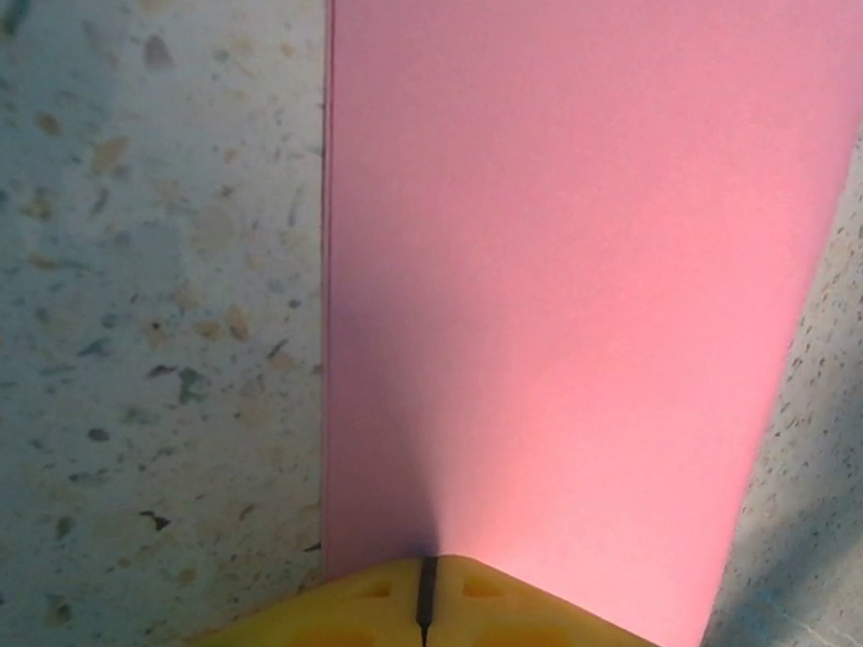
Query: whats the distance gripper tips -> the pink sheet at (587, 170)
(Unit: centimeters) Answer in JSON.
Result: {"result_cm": 6.3}
